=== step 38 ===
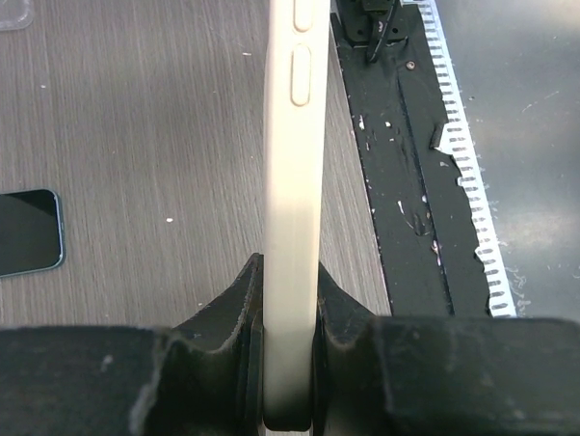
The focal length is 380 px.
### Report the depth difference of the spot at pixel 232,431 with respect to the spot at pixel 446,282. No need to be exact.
About -30 cm

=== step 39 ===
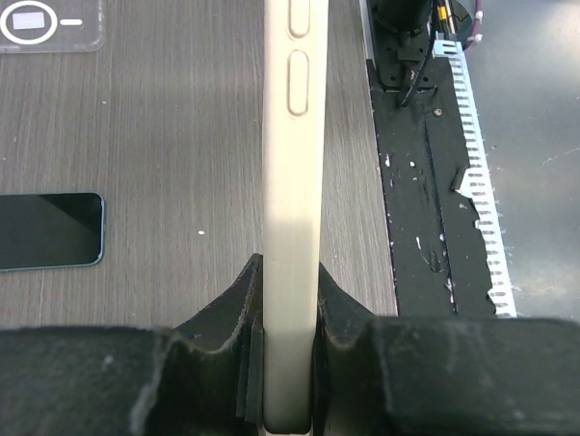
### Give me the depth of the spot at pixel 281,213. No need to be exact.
About 8 cm

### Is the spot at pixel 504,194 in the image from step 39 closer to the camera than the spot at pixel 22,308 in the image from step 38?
No

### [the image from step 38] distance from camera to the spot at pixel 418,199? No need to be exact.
About 38 cm

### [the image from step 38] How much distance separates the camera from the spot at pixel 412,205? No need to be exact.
About 38 cm

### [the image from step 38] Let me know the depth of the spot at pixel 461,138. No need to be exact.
About 40 cm

